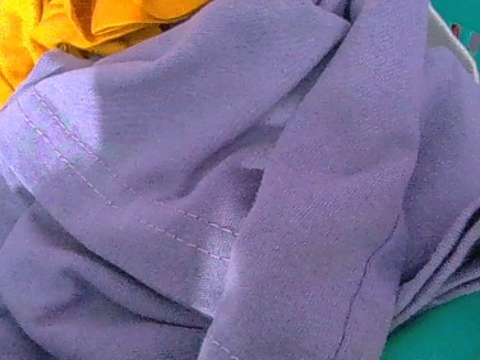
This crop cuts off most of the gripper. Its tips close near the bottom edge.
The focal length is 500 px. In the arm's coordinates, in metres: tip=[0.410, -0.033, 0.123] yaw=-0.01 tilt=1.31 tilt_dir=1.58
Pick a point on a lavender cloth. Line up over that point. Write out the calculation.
Lavender cloth: pixel (194, 225)
Where the gripper would land: (235, 351)
Gap right in the picture ≈ -0.008 m
Gap up in the picture ≈ 0.028 m
Picture right, in the arm's axes = (cos(yaw), sin(yaw)) = (cos(-0.01), sin(-0.01)) = (1.000, -0.010)
Picture up, in the arm's axes = (-sin(yaw), cos(yaw)) = (0.010, 1.000)
Move = gap right × picture right + gap up × picture up = -0.008 × (1.000, -0.010) + 0.028 × (0.010, 1.000) = (-0.008, 0.028) m
New position = tip + move = (0.410, -0.033) + (-0.008, 0.028) = (0.402, -0.005) m
Distance to move = √((-0.008)² + 0.028²) = 0.029 m
Lined up to begin with (within 0.02 m)? 0.029 ≥ 0.02, so no
